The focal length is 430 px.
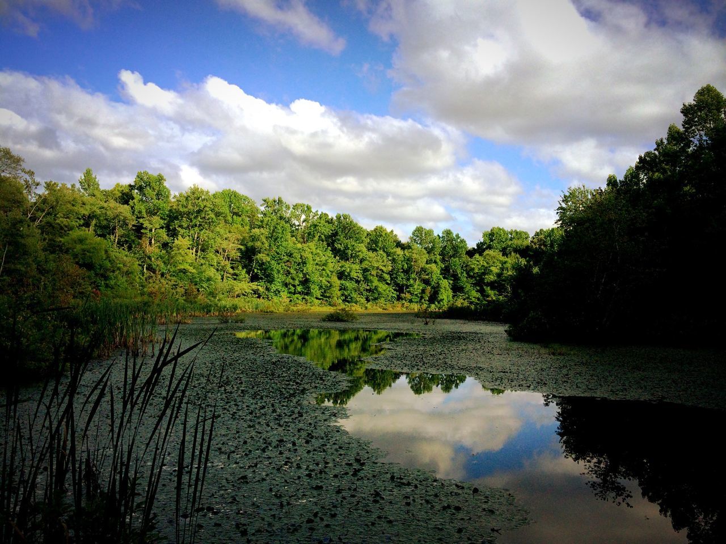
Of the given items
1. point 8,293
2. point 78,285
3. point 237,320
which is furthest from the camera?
point 237,320

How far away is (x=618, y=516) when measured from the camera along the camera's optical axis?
3402 millimetres

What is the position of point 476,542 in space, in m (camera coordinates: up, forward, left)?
(-1.84, 2.90, -0.77)

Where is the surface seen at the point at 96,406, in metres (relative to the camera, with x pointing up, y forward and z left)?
(-0.57, 1.80, 1.12)

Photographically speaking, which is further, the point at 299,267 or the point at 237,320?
the point at 299,267

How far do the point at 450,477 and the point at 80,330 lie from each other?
26.1ft

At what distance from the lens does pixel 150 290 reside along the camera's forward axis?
24.0 metres

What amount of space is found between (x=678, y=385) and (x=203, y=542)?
8.03 metres

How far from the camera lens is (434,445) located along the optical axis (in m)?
4.88

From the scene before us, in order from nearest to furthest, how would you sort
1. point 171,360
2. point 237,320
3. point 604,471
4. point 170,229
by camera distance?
1. point 171,360
2. point 604,471
3. point 237,320
4. point 170,229

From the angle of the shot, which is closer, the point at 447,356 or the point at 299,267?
the point at 447,356

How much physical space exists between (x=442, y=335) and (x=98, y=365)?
11.9 meters

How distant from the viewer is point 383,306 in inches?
1697

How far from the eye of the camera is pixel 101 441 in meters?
4.40

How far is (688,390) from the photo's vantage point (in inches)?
278

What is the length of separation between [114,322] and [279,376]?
15.0ft

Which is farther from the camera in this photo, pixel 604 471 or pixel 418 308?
pixel 418 308

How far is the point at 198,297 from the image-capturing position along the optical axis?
1050 inches

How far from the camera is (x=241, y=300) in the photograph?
99.3ft

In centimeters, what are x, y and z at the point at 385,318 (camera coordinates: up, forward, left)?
(-314, 2895, -156)

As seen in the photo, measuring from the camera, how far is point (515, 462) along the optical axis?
4.46 m

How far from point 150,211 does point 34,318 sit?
1205 inches

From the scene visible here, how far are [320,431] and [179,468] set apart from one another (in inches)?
134
